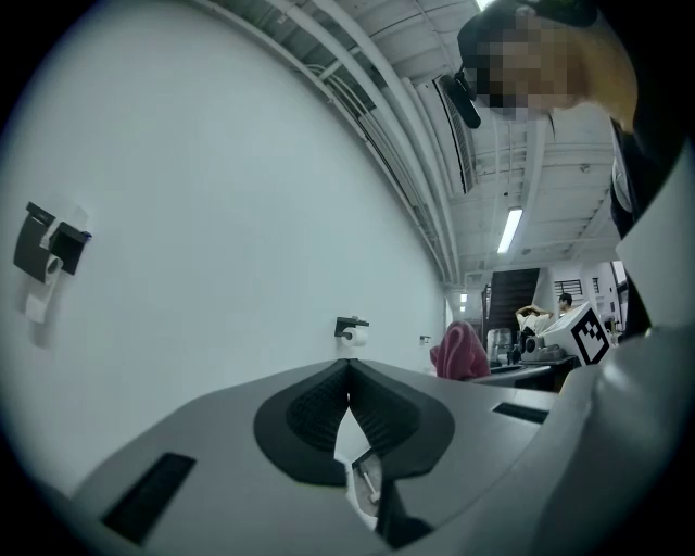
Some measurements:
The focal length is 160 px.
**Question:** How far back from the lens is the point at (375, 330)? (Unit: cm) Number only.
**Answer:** 109.3

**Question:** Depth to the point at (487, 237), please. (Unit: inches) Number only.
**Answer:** 94.7

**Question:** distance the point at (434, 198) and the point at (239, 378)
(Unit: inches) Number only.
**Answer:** 87.5

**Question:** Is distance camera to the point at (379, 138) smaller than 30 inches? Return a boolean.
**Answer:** false

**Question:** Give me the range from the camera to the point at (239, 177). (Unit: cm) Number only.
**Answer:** 46.7

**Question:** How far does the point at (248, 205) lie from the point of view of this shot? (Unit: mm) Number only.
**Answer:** 497

